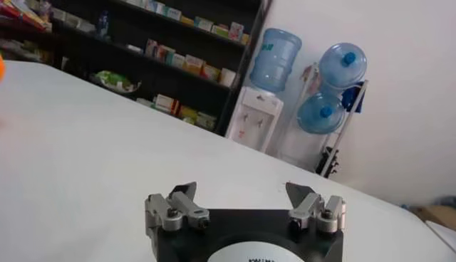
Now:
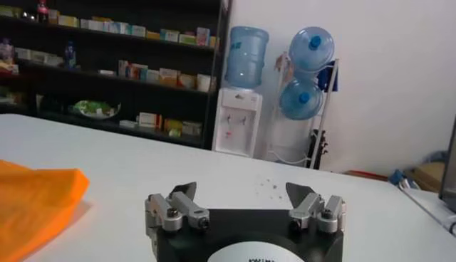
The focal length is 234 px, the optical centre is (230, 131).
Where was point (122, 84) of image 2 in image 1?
[147, 63]
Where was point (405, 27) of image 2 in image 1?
[443, 62]
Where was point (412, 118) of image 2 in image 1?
[430, 156]
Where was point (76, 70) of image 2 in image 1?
[106, 40]
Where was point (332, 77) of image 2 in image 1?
[357, 98]
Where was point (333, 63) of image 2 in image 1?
[361, 83]
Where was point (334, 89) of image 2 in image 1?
[357, 110]
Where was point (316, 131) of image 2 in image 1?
[330, 149]
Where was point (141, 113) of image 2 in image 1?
[159, 95]
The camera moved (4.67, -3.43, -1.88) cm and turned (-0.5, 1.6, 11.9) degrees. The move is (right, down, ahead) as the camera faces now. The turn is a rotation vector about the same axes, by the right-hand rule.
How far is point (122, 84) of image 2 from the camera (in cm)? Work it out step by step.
In image 1: (147, 63)
Lens distortion: small
With the camera's turn undone = (147, 63) rotated by (0.5, -1.6, -11.9) degrees = (127, 80)
Disparity in x = 127 - 122 = 5 px, too small to triangulate
Estimated depth ~ 200.8 cm
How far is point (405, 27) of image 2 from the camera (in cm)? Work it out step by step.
In image 1: (443, 62)
Lens distortion: small
With the camera's turn undone = (443, 62) rotated by (0.5, -1.6, -11.9) degrees = (414, 20)
Disparity in x = 414 - 405 = 9 px, too small to triangulate
Estimated depth ~ 166.8 cm
